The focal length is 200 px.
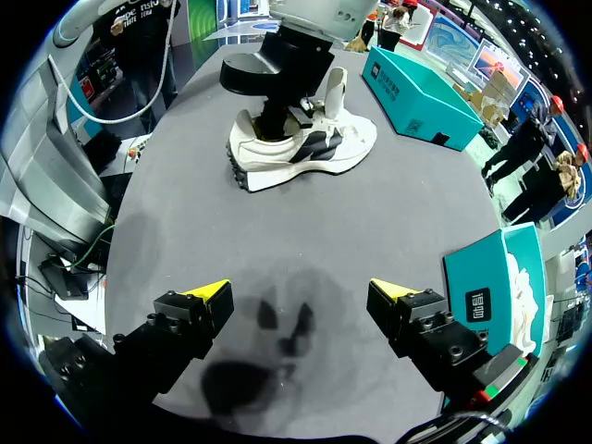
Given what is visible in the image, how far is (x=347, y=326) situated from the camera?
0.236 metres

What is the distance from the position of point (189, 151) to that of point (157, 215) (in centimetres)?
14.7

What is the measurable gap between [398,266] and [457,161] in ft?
1.420

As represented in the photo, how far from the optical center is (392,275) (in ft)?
0.907

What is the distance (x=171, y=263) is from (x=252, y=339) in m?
0.164

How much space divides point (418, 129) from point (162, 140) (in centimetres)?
63.3

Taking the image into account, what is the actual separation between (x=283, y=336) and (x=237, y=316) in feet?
0.220

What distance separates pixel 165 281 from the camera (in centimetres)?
23.1

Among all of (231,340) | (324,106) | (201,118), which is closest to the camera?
(231,340)

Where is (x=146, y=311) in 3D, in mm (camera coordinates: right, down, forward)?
(-235, 151, 203)

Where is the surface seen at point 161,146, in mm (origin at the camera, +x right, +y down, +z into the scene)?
(-309, -147, 341)

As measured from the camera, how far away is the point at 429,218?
333 millimetres

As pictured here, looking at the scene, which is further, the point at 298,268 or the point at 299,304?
the point at 298,268

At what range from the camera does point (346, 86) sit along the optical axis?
0.525 metres

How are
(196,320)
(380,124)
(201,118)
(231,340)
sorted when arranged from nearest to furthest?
(196,320) → (231,340) → (201,118) → (380,124)

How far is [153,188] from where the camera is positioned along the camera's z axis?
0.295 meters

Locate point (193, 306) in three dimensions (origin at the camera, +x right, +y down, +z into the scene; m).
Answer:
(-0.044, 0.039, 0.066)

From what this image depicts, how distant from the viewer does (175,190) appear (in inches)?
11.79

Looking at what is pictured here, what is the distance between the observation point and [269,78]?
0.160 m

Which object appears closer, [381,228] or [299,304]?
[299,304]

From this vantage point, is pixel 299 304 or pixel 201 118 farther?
pixel 201 118

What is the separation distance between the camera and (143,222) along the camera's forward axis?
26.4 cm

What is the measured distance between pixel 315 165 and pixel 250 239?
0.159 meters
